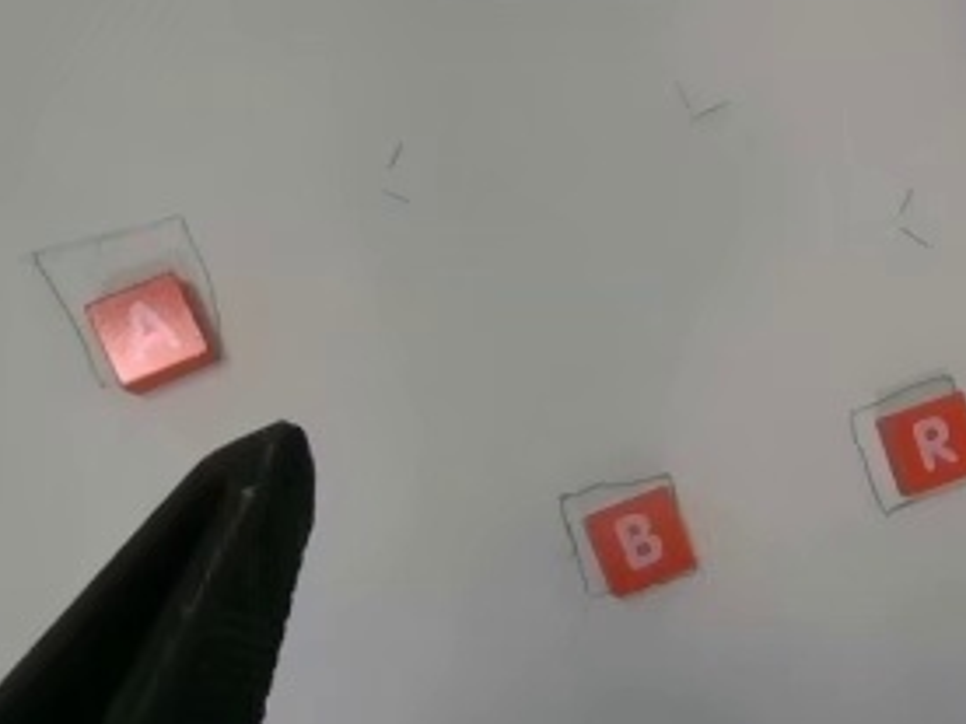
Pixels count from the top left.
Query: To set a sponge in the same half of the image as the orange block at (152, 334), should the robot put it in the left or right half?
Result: left
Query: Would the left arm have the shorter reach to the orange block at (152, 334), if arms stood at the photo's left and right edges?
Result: yes
